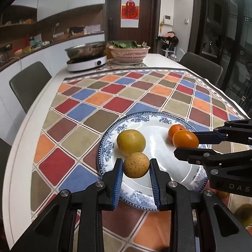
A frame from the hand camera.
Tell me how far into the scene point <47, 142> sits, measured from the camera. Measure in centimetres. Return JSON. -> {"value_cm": 24.0}
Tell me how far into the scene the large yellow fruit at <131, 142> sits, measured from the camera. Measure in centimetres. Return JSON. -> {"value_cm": 18.6}
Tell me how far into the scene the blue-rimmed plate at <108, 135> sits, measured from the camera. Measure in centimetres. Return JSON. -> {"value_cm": 23.5}
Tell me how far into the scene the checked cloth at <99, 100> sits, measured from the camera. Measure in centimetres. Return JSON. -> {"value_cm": 35.3}
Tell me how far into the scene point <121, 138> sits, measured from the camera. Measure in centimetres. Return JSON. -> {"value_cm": 19.0}
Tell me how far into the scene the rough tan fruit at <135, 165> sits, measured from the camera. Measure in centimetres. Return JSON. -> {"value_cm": 10.0}
